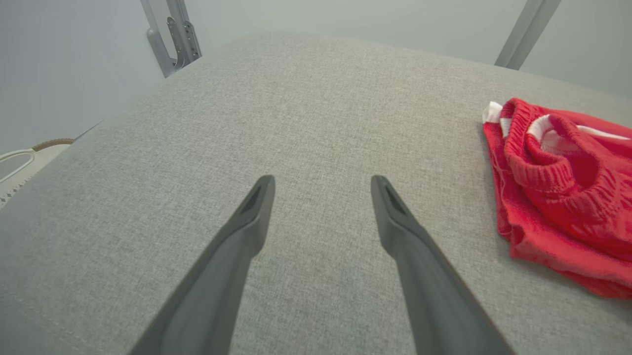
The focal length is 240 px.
1. Nearer to camera: the point at <171, 221>, or the point at <110, 324>? Tell me briefly.
The point at <110, 324>.
2. What is the depth value of the point at <71, 49>? Answer in a sentence.
The depth is 47.4 centimetres.
3. Please report the distance between the lens and the garment @ <563, 197>. Tell me briefly.
13.0 centimetres.
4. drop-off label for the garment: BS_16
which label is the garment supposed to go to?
BS_16
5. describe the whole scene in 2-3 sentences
Two dark grey gripper fingers reach in from the bottom over a mostly empty, speckled grey surface. A crumpled red knit garment with white trim sits on the right, partly out of frame. Pale panels with metal brackets or posts are behind, and part of a whitish item shows at the left edge.
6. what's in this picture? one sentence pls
A two-fingered gripper is over a grey fabric-like surface, with a bunched-up red and white knitted garment at the right edge.
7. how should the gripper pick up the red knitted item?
Pinch a raised fold gently and lift slowly so the knit doesn't snag.
